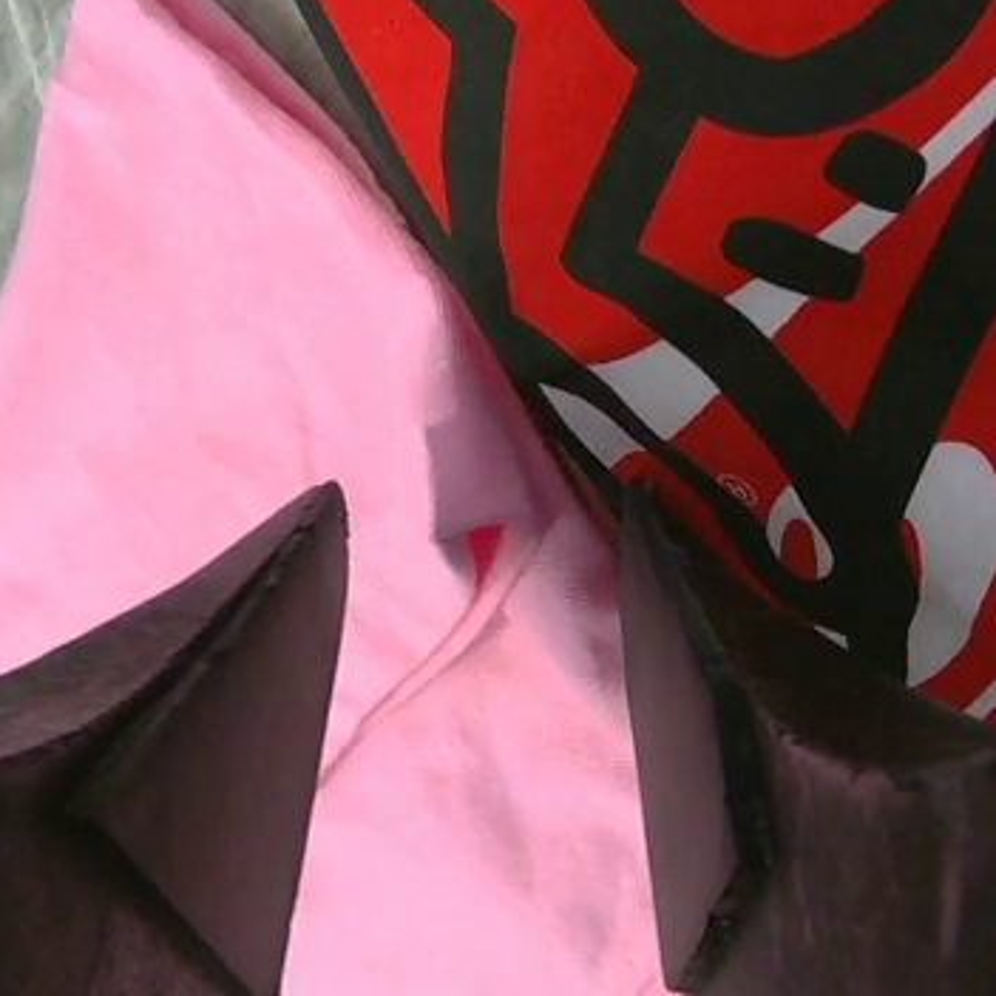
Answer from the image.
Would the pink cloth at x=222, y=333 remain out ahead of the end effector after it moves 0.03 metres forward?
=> yes
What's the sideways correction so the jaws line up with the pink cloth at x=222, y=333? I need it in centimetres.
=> left 4.4 centimetres
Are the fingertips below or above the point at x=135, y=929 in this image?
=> above
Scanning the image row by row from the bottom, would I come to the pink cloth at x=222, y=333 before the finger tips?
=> no
